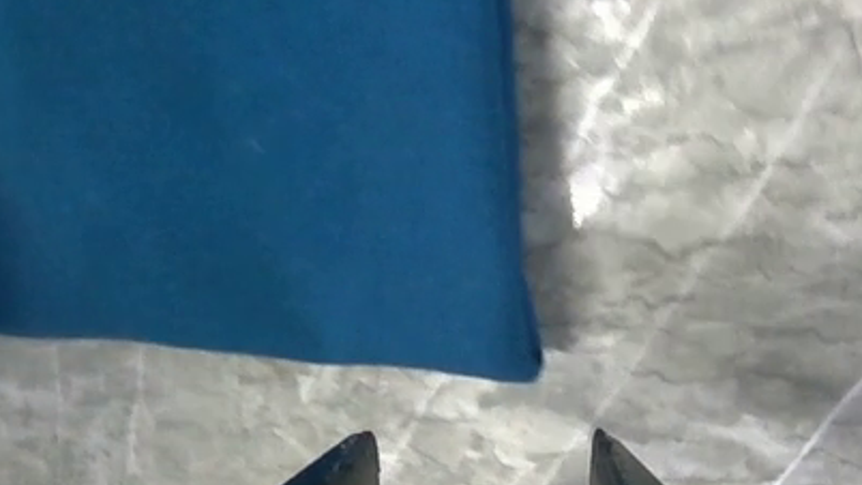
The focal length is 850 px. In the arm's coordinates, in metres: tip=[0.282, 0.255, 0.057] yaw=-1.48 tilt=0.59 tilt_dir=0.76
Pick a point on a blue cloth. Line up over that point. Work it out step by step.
Blue cloth: pixel (142, 91)
Going straight down, the gripper lands at: (568, 359)
Error right in the image ≈ -0.098 m
Error up in the image ≈ 0.055 m
Image right, in the arm's axes = (cos(yaw), sin(yaw)) = (cos(-1.48), sin(-1.48)) = (0.091, -0.996)
Image up, in the arm's axes = (-sin(yaw), cos(yaw)) = (0.996, 0.091)
Move = error right × image right + error up × image up = -0.098 × (0.091, -0.996) + 0.055 × (0.996, 0.091) = (0.046, 0.103) m
Goal = tip + move = (0.282, 0.255) + (0.046, 0.103) = (0.328, 0.358) m
Length of the move = √(0.046² + 0.103²) = 0.113 m
Lined up already (within 0.02 m)? 0.113 ≥ 0.02, so no
